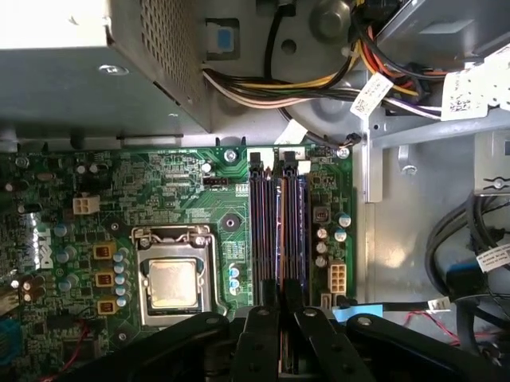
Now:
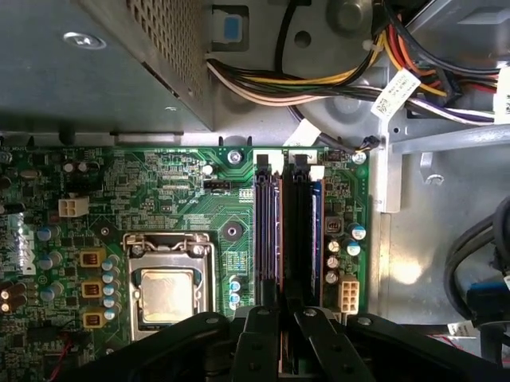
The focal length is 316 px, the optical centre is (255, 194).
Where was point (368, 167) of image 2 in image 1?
[352, 161]
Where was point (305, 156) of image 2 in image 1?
[293, 152]
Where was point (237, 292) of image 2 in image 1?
[237, 278]
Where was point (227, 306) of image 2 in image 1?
[228, 292]
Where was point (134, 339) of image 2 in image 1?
[144, 324]
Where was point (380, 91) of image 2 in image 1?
[359, 92]
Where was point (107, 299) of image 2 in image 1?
[118, 288]
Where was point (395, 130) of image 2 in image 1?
[375, 126]
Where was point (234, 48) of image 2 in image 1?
[227, 57]
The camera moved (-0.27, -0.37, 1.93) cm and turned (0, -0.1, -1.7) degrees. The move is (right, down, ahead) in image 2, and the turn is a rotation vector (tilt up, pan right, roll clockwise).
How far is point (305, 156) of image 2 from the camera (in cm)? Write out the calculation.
Match in image 1: (293, 152)
Lens distortion: small
Without the rotation = (293, 152) rotated by (0, 0.1, 1.7) degrees = (295, 153)
Shift in x = 295 - 305 = -10 px
Pixels from centre = 295 - 255 = 40 px
Depth = (focal length × move right - pixels from centre × move ahead) / shift = (316 × (-0.27) - 40 × 1.93) / (-10) = (-85.32 - 77.2) / (-10) = -162.52 / (-10) = 16.3 cm
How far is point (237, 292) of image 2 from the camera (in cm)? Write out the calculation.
Match in image 1: (237, 278)
Lens distortion: small
Without the rotation = (237, 278) rotated by (0, 0.1, 1.7) degrees = (235, 277)
Shift in y = 277 - 292 = -15 px
Pixels from centre = 277 - 194 = 83 px
Depth = (focal length × move down - pixels from centre × move ahead) / shift = (316 × (-0.37) - 83 × 1.93) / (-15) = (-116.92 - 160.19) / (-15) = -277.11 / (-15) = 18.5 cm
